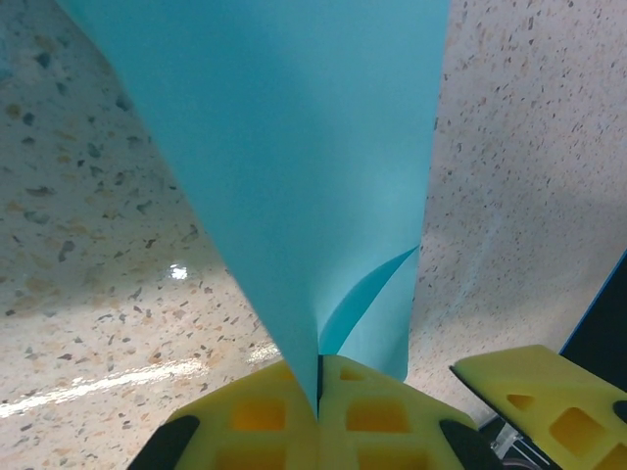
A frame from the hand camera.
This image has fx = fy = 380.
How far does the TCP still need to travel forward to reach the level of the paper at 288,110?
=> 3.2 centimetres.
